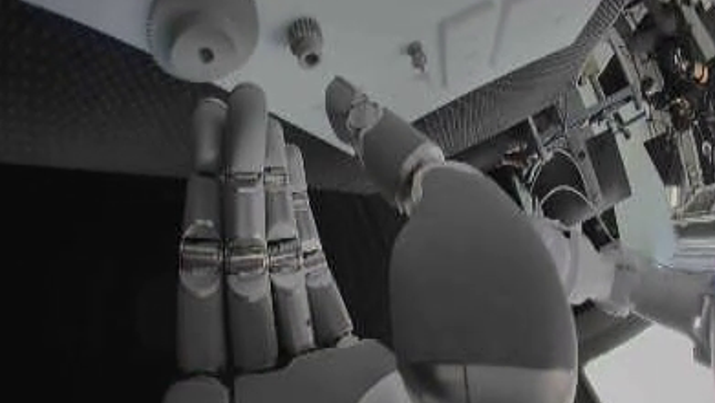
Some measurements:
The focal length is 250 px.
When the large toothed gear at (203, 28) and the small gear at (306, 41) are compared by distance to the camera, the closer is the large toothed gear.
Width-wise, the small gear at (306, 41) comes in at 2.2 cm.
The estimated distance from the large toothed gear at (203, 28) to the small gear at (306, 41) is 6.0 cm.
